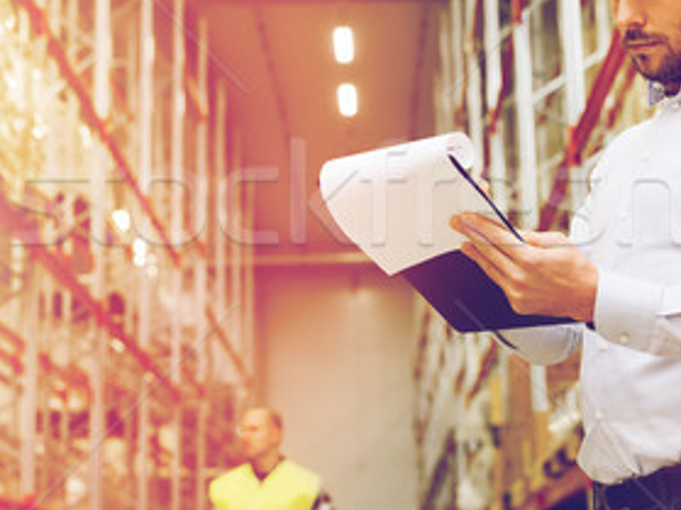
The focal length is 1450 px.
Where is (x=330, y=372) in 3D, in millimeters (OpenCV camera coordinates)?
(-188, 2254, 28118)

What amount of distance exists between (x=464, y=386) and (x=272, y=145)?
9890 mm

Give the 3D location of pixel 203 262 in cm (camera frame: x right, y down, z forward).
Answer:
(-183, 10, 1947)

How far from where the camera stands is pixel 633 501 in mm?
2177

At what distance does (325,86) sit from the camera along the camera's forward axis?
22.0m

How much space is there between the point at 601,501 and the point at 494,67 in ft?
34.2

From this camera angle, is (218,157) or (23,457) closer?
(23,457)

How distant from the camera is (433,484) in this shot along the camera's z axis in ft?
77.2

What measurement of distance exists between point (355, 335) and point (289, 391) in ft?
5.60

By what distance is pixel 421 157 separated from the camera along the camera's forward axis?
6.87 feet

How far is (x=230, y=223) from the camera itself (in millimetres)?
25335

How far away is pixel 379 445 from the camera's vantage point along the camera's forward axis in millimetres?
27496

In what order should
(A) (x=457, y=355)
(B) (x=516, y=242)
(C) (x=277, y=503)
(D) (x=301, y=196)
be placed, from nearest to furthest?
(B) (x=516, y=242) < (C) (x=277, y=503) < (A) (x=457, y=355) < (D) (x=301, y=196)

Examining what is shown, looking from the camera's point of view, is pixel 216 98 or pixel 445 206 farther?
pixel 216 98

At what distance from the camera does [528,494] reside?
9646 mm

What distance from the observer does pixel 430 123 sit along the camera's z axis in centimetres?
2410

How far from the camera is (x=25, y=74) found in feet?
30.8

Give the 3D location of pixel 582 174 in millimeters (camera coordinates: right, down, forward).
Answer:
(1305, -435, 7823)

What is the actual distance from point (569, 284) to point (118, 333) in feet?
37.7

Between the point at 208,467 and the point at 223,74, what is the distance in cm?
620

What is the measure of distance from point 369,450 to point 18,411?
14.0m

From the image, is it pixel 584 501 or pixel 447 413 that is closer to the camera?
pixel 584 501

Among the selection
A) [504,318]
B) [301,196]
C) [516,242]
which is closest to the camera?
[516,242]
